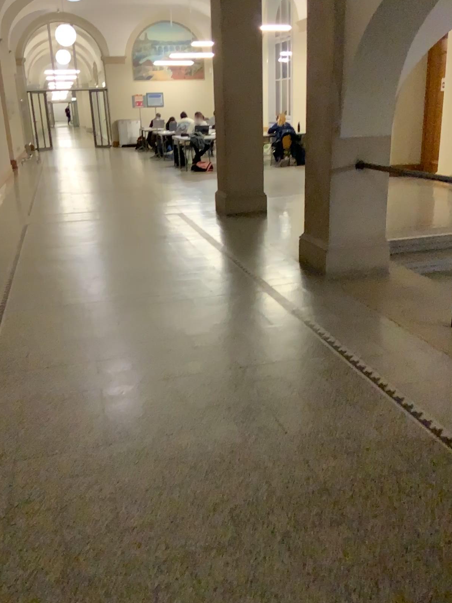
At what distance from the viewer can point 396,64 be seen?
178 inches

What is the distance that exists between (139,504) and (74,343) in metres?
1.77

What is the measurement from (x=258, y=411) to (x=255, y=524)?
2.78ft

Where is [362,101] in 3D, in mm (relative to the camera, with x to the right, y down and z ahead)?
(1082, -1586, 4757)

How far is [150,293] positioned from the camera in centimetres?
476

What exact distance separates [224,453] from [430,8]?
3464mm

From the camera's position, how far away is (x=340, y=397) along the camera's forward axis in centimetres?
304

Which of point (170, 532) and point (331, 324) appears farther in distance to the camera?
point (331, 324)

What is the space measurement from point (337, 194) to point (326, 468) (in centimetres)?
301

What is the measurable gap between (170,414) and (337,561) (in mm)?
1220

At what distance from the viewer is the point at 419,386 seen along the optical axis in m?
3.11

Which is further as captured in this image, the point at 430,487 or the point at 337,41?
the point at 337,41

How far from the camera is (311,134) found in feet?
16.2

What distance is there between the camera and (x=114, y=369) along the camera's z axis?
3.46 m

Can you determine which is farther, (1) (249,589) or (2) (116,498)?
(2) (116,498)

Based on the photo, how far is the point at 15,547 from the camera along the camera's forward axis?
208 cm

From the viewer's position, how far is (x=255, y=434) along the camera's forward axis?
8.98 feet

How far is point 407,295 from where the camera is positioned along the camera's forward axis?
14.8ft

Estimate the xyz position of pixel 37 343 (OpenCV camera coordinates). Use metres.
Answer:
(-1.21, 0.27, 3.86)

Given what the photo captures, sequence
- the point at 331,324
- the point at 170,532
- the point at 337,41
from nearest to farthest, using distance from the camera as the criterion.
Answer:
the point at 170,532 < the point at 331,324 < the point at 337,41

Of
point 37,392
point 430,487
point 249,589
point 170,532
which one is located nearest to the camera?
point 249,589

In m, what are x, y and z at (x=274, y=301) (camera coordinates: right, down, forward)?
(0.37, 0.00, 4.50)

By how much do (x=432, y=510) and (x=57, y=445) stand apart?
1.62 metres
